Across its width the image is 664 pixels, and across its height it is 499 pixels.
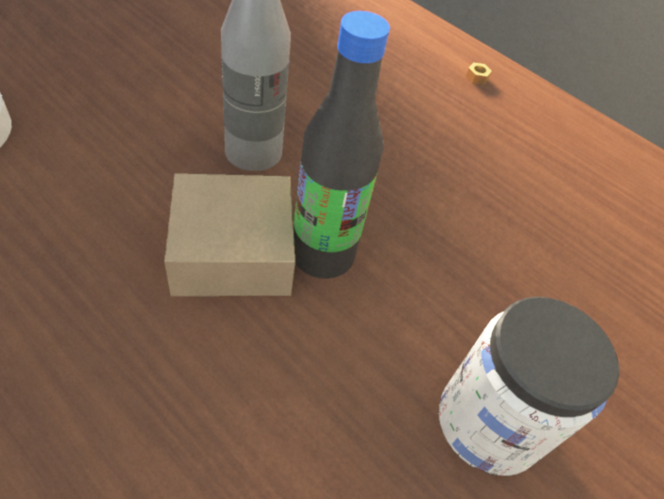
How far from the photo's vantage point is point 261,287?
0.478 meters

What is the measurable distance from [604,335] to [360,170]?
193mm

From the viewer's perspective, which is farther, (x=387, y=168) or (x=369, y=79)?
(x=387, y=168)

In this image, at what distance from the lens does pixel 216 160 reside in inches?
22.84

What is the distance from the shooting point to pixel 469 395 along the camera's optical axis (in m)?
0.378

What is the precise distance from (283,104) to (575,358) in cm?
33.9

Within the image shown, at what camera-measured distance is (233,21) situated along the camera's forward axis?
18.17 inches

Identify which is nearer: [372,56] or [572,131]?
[372,56]

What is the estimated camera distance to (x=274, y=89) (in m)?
0.506

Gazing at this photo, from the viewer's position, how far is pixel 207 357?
44.8cm

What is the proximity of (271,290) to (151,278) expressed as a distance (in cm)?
10.4

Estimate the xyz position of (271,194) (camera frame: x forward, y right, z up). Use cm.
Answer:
(49.3, -5.3, 4.8)

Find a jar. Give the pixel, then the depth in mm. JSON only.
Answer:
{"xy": [528, 385], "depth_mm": 328}

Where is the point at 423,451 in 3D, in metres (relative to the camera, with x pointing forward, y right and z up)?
(0.424, 0.068, -0.151)

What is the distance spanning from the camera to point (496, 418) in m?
0.359

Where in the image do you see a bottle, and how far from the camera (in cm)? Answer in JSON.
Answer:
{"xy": [341, 152], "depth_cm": 39.3}

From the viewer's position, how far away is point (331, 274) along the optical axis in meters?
0.504

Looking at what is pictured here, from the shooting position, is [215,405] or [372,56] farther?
[215,405]

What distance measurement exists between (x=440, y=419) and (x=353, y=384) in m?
0.072

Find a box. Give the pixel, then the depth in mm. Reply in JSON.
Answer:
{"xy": [230, 235], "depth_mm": 460}

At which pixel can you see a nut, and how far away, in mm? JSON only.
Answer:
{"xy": [478, 73], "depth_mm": 710}
